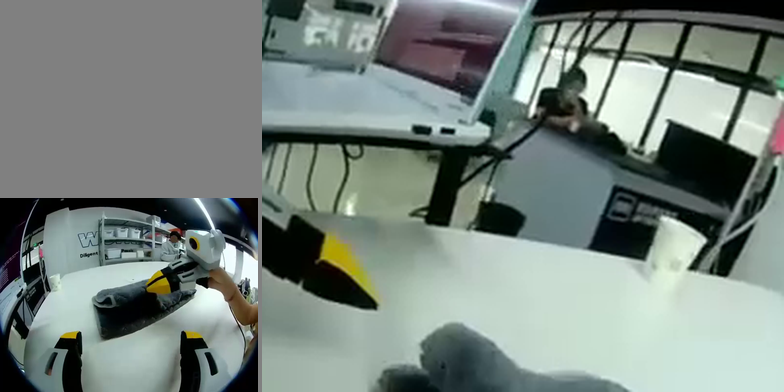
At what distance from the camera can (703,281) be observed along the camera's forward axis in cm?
65.0

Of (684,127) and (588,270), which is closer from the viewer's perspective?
(588,270)

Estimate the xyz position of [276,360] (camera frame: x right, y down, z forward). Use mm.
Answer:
(-145, 88, 195)

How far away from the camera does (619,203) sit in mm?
2064

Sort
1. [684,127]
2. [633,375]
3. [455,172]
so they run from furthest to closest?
[684,127]
[455,172]
[633,375]

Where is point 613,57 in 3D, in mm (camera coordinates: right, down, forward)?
(1145, -1833, 5066)

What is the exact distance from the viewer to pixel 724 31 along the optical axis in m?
3.54

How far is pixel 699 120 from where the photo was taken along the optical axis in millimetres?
3755

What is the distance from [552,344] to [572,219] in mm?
1914

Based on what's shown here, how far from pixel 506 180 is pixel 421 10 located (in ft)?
7.84

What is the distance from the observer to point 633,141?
4.52m

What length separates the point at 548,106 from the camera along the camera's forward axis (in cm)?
302.2

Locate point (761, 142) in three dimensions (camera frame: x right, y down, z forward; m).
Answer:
(2.005, -0.553, 3.098)

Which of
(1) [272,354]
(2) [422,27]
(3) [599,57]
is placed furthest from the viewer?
(3) [599,57]

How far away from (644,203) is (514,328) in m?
1.93

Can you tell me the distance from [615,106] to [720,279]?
4439 mm

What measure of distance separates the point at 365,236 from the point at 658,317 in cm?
33.2

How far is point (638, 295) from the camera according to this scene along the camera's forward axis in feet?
1.59

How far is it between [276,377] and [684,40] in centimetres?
465.0

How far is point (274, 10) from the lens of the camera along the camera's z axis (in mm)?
2889

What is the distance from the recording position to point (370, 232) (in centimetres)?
39.9

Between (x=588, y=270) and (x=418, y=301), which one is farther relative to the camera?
(x=588, y=270)

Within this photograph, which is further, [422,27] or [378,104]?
[422,27]
